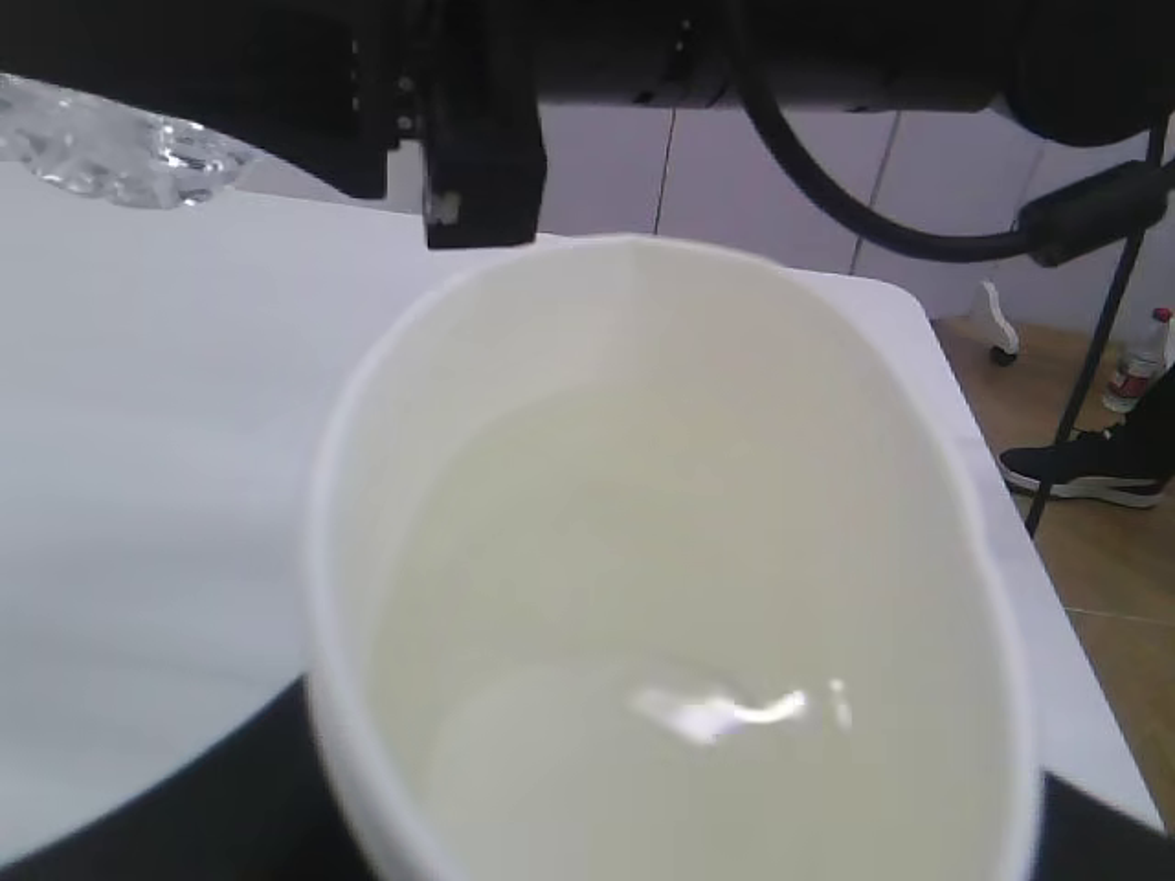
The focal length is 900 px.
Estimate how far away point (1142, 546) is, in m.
1.70
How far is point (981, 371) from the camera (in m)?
2.13
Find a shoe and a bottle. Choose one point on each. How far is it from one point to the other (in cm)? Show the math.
Shoe: at (1095, 467), depth: about 180.5 cm
Bottle: at (1144, 358), depth: about 215.0 cm
Difference in the image plane: about 38.7 cm
Depth difference = 215.0 - 180.5 = 34.5 cm
Total distance = sqrt(difference in the image plane^2 + depth difference^2) = sqrt(38.7^2 + 34.5^2) = 51.8 cm
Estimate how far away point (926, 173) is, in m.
1.89
